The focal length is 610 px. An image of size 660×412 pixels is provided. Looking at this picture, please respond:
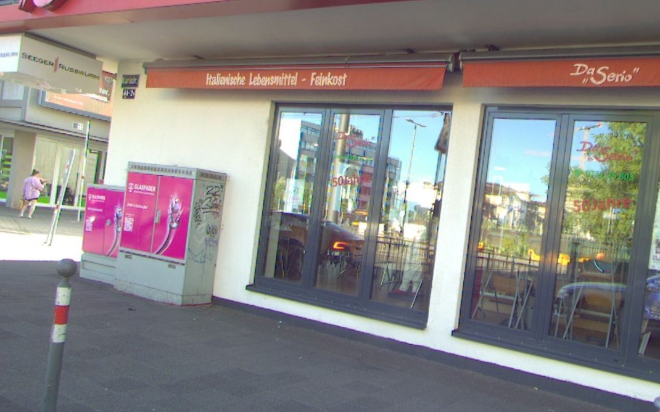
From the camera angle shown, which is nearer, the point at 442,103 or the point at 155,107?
the point at 442,103

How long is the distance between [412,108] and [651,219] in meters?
2.83

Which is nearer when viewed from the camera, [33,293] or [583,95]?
[583,95]

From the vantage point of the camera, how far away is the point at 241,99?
27.9 feet

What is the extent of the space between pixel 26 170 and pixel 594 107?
25742 mm

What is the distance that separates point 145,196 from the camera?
8.73 metres

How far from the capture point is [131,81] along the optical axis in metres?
9.96

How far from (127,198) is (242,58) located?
8.02 feet

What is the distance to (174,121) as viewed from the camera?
367 inches

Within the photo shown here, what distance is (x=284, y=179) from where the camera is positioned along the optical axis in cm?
840

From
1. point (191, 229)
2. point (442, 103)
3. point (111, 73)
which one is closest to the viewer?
point (442, 103)

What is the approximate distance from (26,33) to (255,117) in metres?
3.63

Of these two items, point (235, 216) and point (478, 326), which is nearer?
point (478, 326)

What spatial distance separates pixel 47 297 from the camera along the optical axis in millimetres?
8053

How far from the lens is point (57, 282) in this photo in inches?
368

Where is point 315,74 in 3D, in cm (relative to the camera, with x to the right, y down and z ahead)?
(-14, -147, 727)

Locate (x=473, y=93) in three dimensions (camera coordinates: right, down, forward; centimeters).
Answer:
(153, -115, 636)

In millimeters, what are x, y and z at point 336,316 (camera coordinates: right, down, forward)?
(89, 1259, 7250)

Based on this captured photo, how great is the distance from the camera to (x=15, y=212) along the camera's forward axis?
83.4ft

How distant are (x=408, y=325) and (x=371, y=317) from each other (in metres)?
0.48

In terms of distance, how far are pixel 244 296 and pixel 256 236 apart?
2.54ft

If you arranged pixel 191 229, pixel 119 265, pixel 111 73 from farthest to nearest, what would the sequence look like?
1. pixel 111 73
2. pixel 119 265
3. pixel 191 229

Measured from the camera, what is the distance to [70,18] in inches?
318
